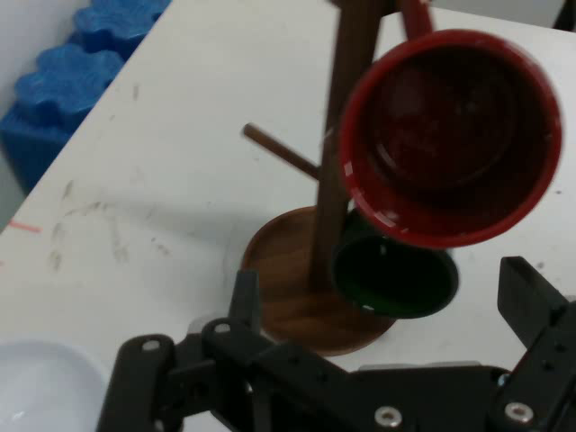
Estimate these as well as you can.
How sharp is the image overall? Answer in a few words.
Slightly soft and blurry
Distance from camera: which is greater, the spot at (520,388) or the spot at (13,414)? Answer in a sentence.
Of the spot at (520,388) and the spot at (13,414), the camera is farther from the spot at (13,414).
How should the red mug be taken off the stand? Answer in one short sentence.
Grip it gently but firmly and slide it off its peg without knocking the stand over.
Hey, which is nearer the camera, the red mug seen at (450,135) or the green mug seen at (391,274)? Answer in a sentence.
Between the red mug seen at (450,135) and the green mug seen at (391,274), the one that comes first in depth is the red mug.
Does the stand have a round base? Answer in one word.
Yes
